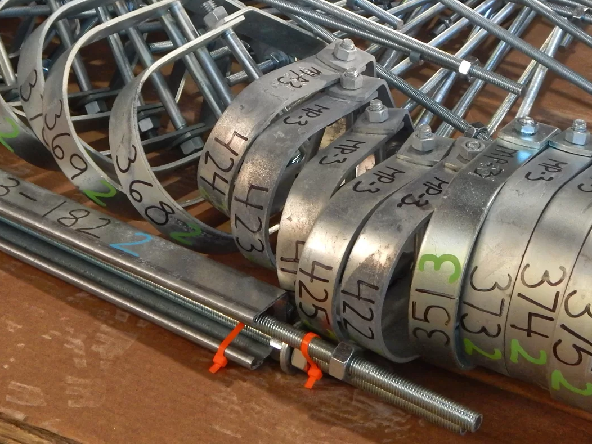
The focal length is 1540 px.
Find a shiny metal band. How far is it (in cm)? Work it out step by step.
Pixel: (461, 241)
Edges: (420, 349), (517, 120)
Size in the image = sqrt((517 - 420)^2 + (349 - 120)^2) = 249 px
Physical size: about 17.8 cm
Depth = focal length * physical size / size in the image = 1540 * 17.8 / 249 = 110.1 cm
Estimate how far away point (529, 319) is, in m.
1.072
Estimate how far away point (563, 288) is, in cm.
106.1
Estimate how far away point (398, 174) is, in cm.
116.8
